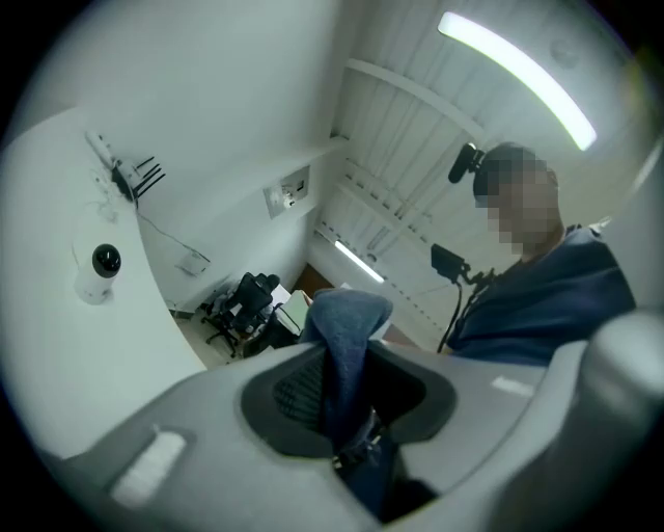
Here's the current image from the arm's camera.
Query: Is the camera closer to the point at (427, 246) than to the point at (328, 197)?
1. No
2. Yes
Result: 2. Yes
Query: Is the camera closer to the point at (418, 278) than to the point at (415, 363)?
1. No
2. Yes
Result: 1. No
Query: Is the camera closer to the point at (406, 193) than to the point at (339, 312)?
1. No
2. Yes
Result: 1. No
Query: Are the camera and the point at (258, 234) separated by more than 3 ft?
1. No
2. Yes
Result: 2. Yes
